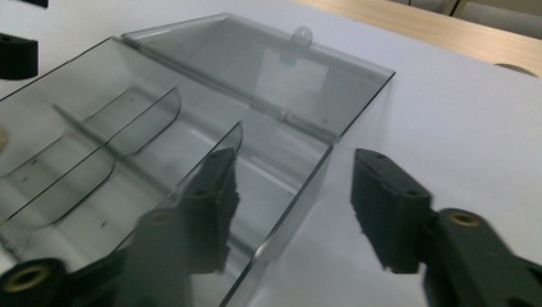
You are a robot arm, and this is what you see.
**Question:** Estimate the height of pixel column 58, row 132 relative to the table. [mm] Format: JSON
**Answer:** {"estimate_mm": 0}

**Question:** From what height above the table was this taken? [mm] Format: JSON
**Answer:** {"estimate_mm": 155}

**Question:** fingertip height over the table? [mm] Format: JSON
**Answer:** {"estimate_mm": 58}

